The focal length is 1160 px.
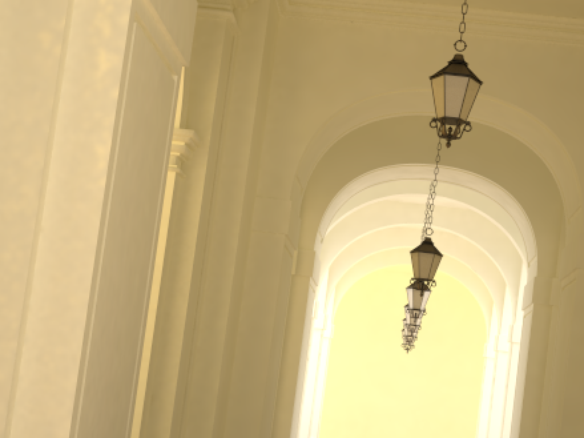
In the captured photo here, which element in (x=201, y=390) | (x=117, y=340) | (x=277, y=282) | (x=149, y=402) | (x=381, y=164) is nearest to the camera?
(x=117, y=340)

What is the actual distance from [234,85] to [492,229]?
1517 centimetres

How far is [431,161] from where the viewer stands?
19.0 meters

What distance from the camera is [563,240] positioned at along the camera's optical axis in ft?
60.8

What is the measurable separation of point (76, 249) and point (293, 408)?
1302cm

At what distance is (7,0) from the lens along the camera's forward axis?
605 cm

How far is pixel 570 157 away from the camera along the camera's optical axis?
566 inches

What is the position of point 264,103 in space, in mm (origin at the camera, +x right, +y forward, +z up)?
(-340, 14389, 1405)

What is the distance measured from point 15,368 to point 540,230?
14002 millimetres

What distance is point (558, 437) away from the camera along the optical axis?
1394 centimetres

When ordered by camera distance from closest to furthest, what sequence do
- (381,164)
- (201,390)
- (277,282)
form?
(201,390), (277,282), (381,164)

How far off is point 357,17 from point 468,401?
89.6 ft

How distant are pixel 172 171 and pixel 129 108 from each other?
6240mm

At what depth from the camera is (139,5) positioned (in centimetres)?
626

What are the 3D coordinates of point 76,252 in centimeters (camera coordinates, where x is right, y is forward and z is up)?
(-109, 591, -17)

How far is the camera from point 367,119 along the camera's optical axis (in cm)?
1581

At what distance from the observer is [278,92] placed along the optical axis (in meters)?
14.8

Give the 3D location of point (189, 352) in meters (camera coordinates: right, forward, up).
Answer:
(-1.15, 13.06, -1.50)

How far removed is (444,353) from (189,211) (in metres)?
28.7

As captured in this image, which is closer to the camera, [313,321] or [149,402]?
[149,402]

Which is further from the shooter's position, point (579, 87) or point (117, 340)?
point (579, 87)

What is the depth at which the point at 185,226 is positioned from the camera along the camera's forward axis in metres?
12.8

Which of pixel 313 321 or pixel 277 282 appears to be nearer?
pixel 277 282
